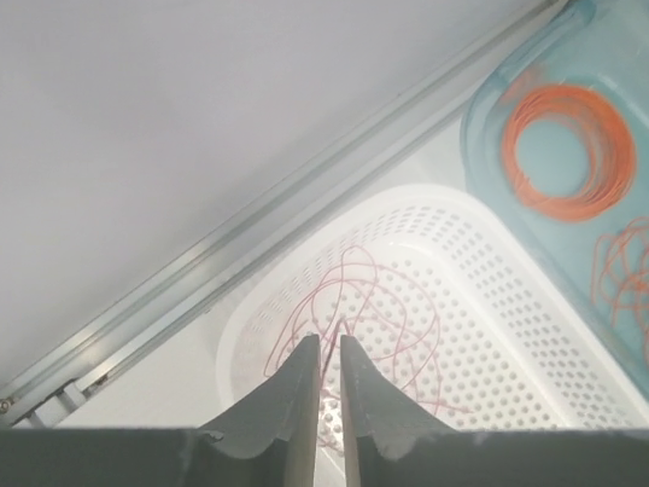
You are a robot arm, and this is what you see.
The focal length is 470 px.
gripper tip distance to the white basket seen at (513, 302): 28.4 centimetres.
